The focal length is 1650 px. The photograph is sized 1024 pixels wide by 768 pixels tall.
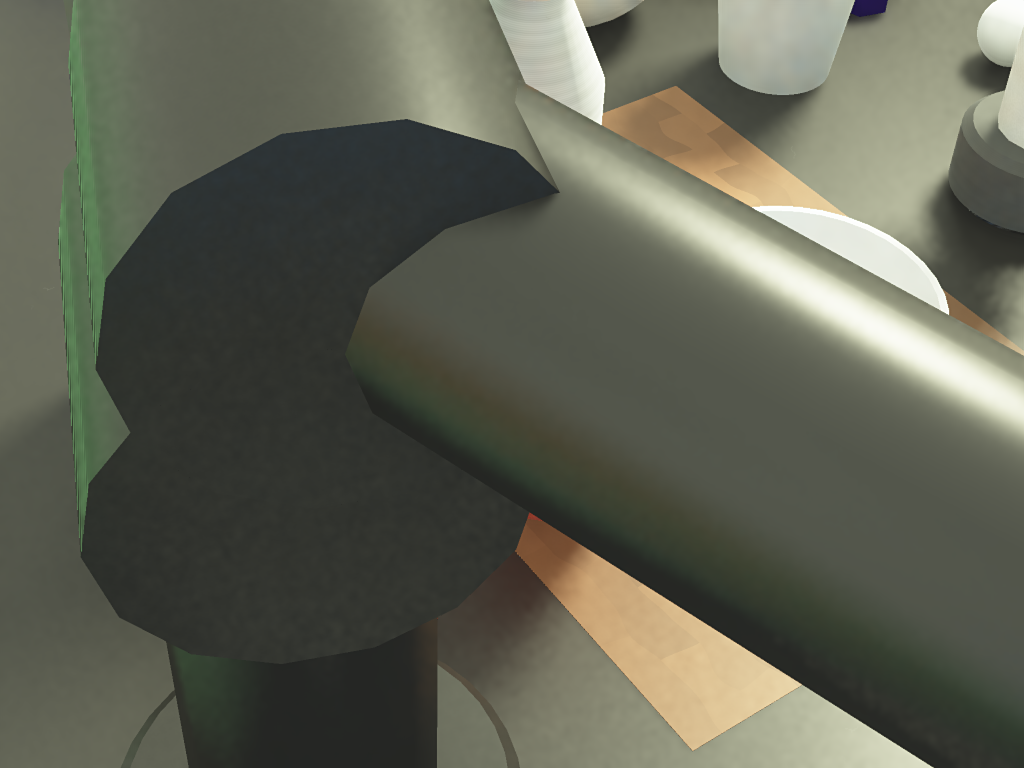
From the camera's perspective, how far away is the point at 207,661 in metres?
0.38

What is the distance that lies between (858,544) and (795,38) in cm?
54.1

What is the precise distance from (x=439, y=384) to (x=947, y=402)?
0.08 metres

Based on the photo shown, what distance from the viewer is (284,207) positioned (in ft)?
0.86

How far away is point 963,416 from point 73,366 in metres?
0.17

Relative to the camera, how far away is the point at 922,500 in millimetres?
249

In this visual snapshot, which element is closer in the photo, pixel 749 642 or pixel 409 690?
pixel 749 642

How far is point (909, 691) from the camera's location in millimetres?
255

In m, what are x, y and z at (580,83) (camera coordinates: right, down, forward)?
(0.023, -0.101, 0.553)

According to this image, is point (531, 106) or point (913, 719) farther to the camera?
point (531, 106)

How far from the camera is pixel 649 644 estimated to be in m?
0.54

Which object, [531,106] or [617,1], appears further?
[617,1]

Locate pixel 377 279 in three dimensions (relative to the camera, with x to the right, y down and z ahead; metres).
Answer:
(-0.023, -0.018, 0.277)

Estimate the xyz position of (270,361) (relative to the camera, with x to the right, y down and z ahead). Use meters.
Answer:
(-0.041, -0.004, 0.284)

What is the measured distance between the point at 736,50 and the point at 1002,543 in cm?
55.9

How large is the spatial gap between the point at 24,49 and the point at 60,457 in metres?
0.28

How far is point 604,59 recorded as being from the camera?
2.618 feet

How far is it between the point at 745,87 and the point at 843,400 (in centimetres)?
55.1

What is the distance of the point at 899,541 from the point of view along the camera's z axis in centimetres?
25.0

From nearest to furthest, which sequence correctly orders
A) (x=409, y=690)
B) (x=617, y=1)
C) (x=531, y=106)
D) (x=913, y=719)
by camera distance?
(x=913, y=719), (x=531, y=106), (x=409, y=690), (x=617, y=1)

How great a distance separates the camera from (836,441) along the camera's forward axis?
0.832 feet

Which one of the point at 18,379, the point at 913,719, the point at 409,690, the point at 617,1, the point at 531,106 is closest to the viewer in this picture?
the point at 913,719

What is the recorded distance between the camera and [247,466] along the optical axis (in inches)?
11.80
